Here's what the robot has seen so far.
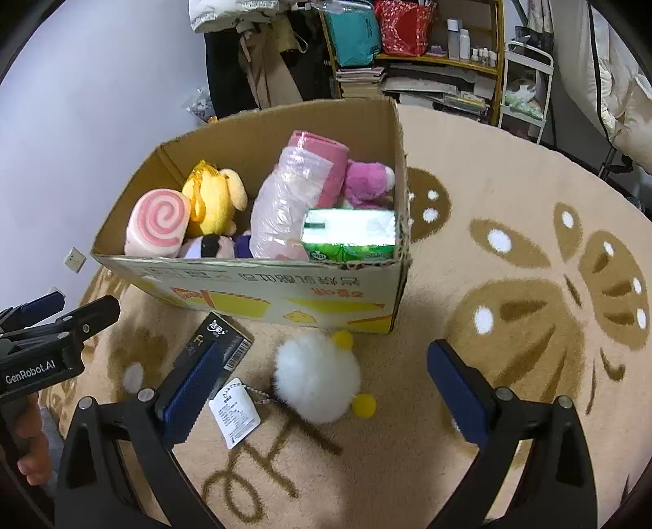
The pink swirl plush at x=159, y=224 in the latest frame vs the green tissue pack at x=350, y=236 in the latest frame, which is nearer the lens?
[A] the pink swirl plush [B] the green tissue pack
B
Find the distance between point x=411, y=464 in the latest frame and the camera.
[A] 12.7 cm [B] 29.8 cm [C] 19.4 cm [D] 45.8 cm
A
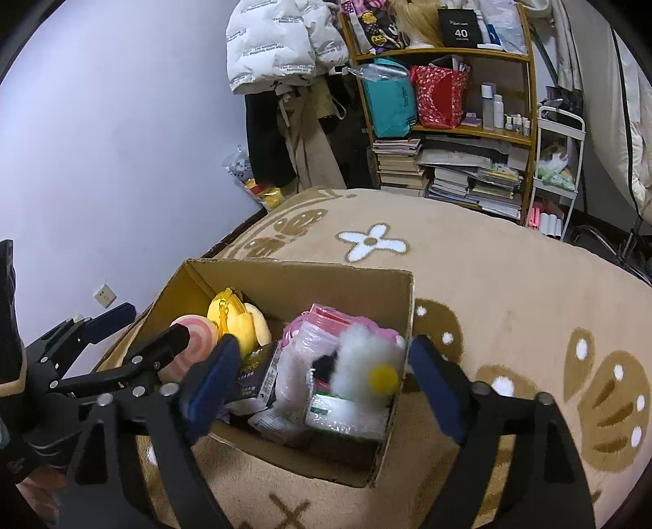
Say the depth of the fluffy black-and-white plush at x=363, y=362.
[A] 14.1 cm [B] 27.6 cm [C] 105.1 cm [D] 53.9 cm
A
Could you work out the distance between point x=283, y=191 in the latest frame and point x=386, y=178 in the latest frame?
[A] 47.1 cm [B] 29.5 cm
A
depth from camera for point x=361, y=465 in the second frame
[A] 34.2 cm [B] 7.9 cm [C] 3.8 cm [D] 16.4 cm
D
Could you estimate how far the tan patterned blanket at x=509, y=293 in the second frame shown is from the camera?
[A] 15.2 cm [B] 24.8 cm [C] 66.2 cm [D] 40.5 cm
B
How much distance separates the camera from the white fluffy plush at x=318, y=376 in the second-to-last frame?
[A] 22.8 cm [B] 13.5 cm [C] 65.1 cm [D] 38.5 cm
B
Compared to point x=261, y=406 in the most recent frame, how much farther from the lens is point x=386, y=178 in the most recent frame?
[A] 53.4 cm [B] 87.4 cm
B
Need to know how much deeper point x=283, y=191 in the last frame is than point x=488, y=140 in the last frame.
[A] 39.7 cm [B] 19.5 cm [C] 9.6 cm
A
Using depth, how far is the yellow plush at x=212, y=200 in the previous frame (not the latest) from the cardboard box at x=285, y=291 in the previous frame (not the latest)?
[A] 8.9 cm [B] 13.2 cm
B
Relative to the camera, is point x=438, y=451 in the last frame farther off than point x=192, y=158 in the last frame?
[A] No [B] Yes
A
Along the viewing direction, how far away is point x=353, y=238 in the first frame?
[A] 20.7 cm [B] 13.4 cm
B
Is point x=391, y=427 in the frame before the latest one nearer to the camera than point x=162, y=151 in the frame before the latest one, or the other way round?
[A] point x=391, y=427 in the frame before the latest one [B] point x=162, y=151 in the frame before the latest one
A
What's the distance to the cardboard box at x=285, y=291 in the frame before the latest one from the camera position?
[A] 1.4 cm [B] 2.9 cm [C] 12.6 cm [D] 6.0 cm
C
